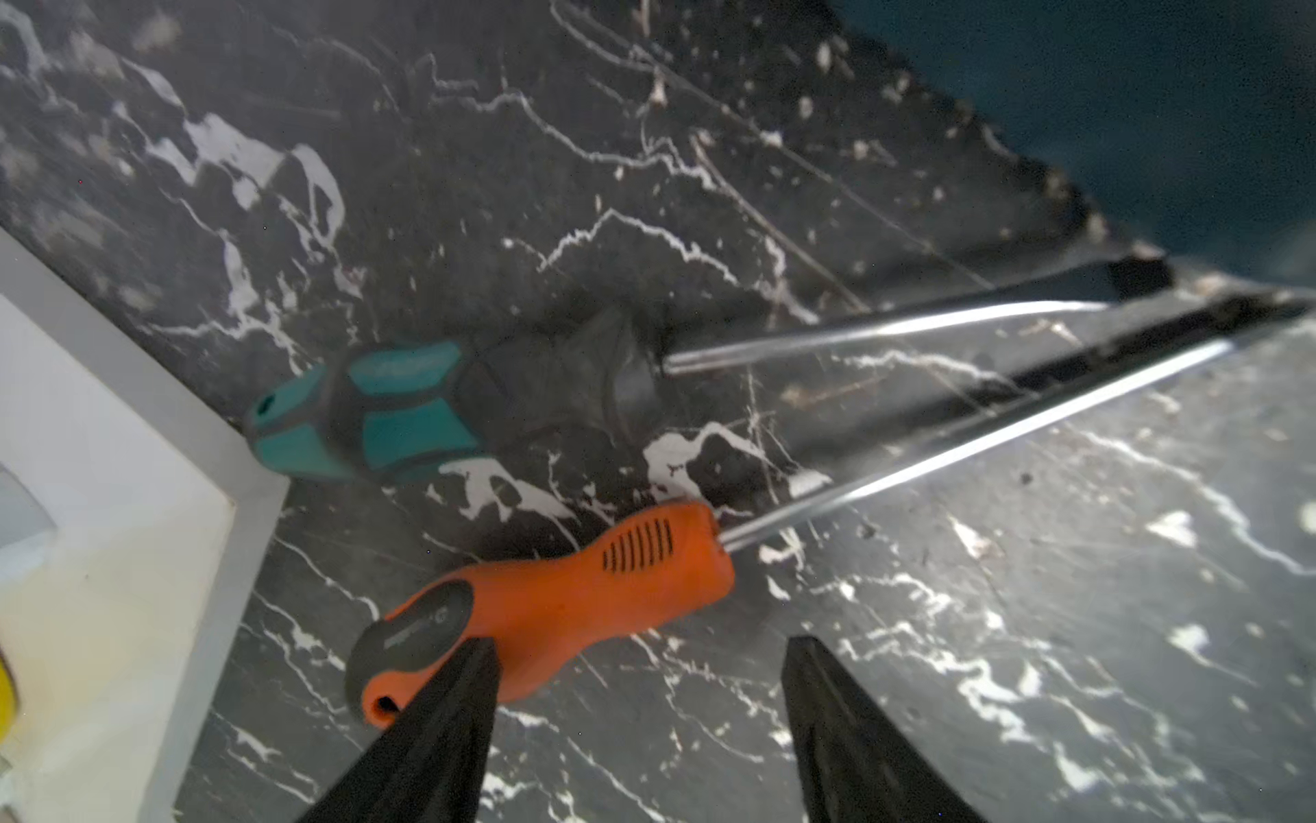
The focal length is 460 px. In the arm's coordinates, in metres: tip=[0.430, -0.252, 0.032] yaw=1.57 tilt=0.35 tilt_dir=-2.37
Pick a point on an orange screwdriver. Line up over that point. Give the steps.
Orange screwdriver: pixel (570, 606)
Where the gripper would land: (664, 601)
Gap right in the picture ≈ -0.015 m
Gap up in the picture ≈ 0.010 m
Picture right, in the arm's axes = (cos(yaw), sin(yaw)) = (cos(1.57), sin(1.57)) = (0.001, 1.000)
Picture up, in the arm's axes = (-sin(yaw), cos(yaw)) = (-1.000, 0.001)
Move = gap right * picture right + gap up * picture up = -0.015 * (0.001, 1.000) + 0.010 * (-1.000, 0.001) = (-0.010, -0.015) m
New position = tip + move = (0.430, -0.252) + (-0.010, -0.015) = (0.420, -0.267) m
Distance to move = sqrt((-0.010)^2 + (-0.015)^2) = 0.018 m
Lined up already (within 0.02 m)? 0.018 < 0.02, so yes
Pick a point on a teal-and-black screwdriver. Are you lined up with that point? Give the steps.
Teal-and-black screwdriver: pixel (399, 413)
Where the gripper would land: (664, 601)
Gap right in the picture ≈ -0.046 m
Gap up in the picture ≈ 0.049 m
Picture right, in the arm's axes = (cos(yaw), sin(yaw)) = (cos(1.57), sin(1.57)) = (0.001, 1.000)
Picture up, in the arm's axes = (-sin(yaw), cos(yaw)) = (-1.000, 0.001)
Move = gap right * picture right + gap up * picture up = -0.046 * (0.001, 1.000) + 0.049 * (-1.000, 0.001) = (-0.049, -0.046) m
New position = tip + move = (0.430, -0.252) + (-0.049, -0.046) = (0.381, -0.298) m
Distance to move = sqrt((-0.049)^2 + (-0.046)^2) = 0.067 m
Lined up (within 0.02 m)? 0.067 >= 0.02, so no
